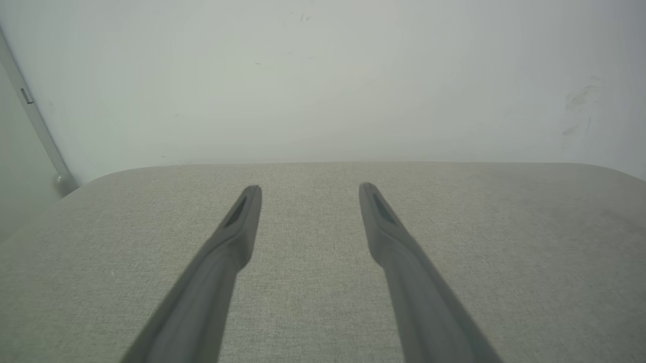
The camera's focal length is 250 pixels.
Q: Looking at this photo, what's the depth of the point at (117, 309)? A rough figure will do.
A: Estimated at 20 centimeters.
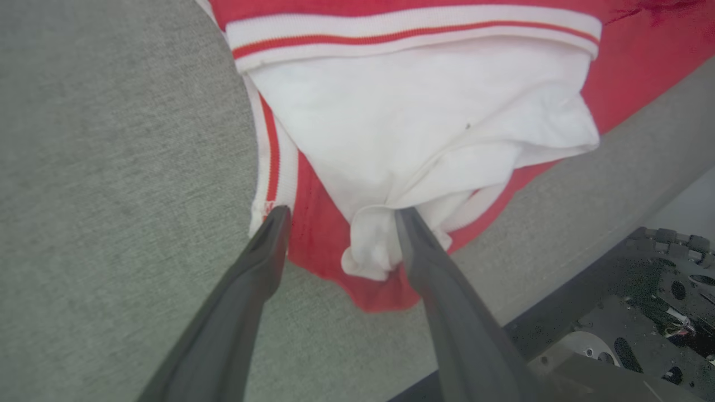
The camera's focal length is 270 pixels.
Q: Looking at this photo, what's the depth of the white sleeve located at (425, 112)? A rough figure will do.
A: Estimated at 12 centimeters.
